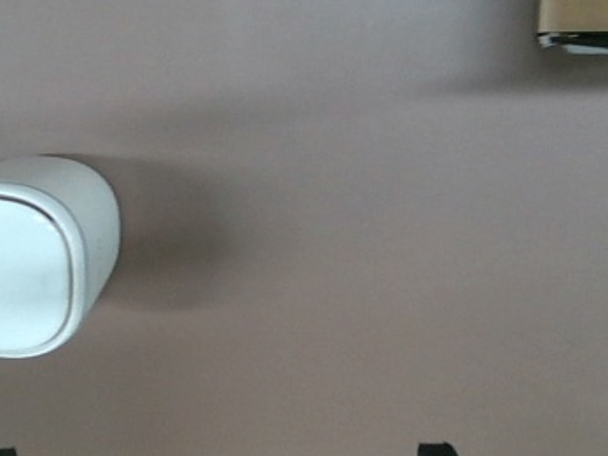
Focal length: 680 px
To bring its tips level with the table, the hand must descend 17.1 in.
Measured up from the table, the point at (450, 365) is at 0.0 in.
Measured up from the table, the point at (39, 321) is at 5.3 in.
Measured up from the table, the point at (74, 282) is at 5.2 in.
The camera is 22.4 in above the table.
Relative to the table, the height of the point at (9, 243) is 5.4 in.
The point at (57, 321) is 5.3 in above the table.
